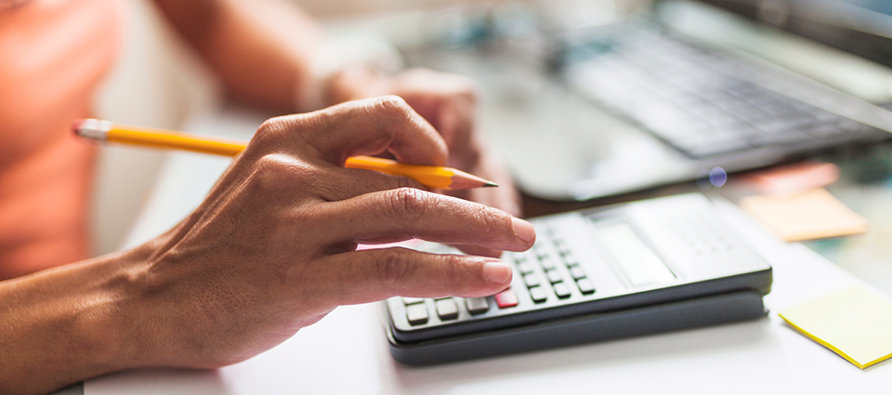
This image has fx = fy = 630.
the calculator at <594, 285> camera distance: 23.3 centimeters
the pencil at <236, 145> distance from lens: 25.8 centimeters
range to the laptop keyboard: 39.0 centimeters
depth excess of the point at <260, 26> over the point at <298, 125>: 28.2 centimeters
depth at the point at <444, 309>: 22.9 centimeters
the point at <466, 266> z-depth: 21.1 centimeters
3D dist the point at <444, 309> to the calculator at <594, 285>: 5.6 centimeters
